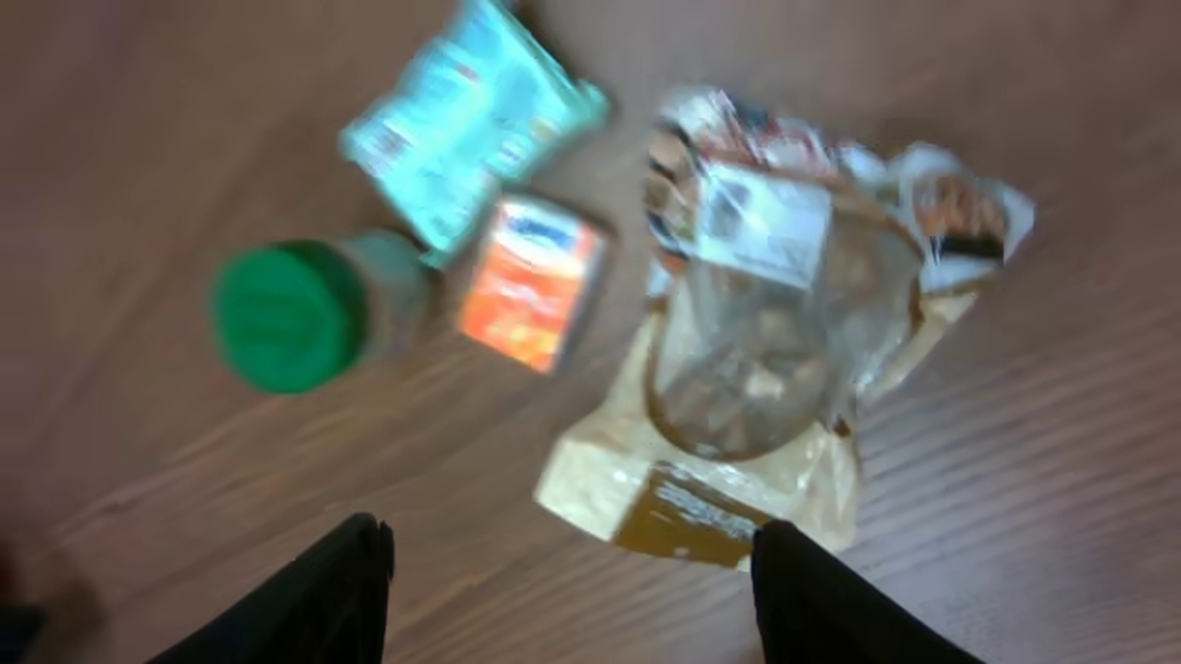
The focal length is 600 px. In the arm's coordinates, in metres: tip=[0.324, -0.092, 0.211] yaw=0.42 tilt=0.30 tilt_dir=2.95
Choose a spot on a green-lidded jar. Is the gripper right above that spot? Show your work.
Green-lidded jar: at (286, 318)
Going straight down, the gripper lands at: (690, 306)
Offset right in the image ≈ -0.164 m
Offset up in the image ≈ -0.002 m
Image right, in the arm's axes = (cos(yaw), sin(yaw)) = (cos(0.42), sin(0.42)) = (0.913, 0.408)
Image up, in the arm's axes = (-sin(yaw), cos(yaw)) = (-0.408, 0.913)
Move = offset right × image right + offset up × image up = -0.164 × (0.913, 0.408) + (-0.002) × (-0.408, 0.913) = (-0.149, -0.069) m
Goal = tip + move = (0.324, -0.092) + (-0.149, -0.069) = (0.175, -0.161) m
Distance to move = √((-0.149)² + (-0.069)²) = 0.164 m
Lined up (within 0.02 m)? 0.164 ≥ 0.02, so no
